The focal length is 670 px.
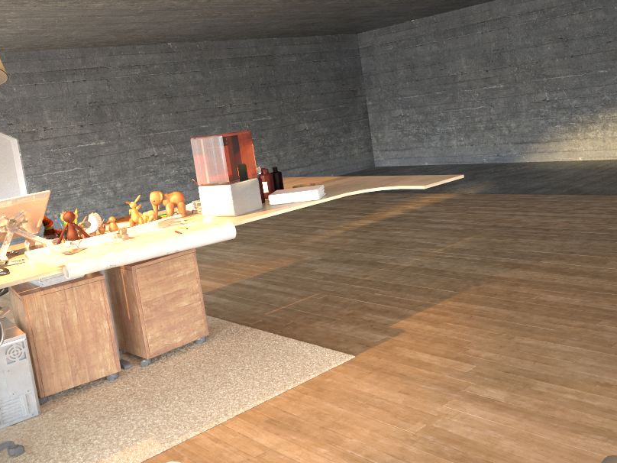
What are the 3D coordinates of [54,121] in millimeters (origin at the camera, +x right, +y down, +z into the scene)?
(-3456, -1509, 9244)

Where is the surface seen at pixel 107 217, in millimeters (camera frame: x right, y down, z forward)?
(-2881, -212, 9811)

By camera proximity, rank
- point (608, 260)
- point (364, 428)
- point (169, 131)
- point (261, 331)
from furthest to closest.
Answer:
1. point (169, 131)
2. point (608, 260)
3. point (261, 331)
4. point (364, 428)

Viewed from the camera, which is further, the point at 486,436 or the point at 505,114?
the point at 505,114

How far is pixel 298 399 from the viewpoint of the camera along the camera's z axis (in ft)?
10.1

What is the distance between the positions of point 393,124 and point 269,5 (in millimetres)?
5187

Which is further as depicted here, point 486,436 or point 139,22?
point 139,22

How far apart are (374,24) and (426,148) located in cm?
241

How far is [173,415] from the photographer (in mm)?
3111

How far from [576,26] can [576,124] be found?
4.66 feet

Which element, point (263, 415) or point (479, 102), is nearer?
point (263, 415)

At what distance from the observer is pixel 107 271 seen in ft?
12.8

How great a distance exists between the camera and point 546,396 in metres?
2.74

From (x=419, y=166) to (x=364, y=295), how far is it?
788 centimetres

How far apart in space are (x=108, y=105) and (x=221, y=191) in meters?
6.60

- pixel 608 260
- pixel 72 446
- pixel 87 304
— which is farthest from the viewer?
pixel 608 260

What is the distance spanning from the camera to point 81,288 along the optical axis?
11.5 feet

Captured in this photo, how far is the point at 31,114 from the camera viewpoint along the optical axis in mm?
9051

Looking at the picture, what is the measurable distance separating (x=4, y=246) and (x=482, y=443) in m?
2.46

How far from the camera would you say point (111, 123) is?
9748 millimetres

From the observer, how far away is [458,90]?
36.8ft

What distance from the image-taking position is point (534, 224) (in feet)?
19.0

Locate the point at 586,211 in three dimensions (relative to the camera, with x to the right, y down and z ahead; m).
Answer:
(2.51, -0.18, 6.00)
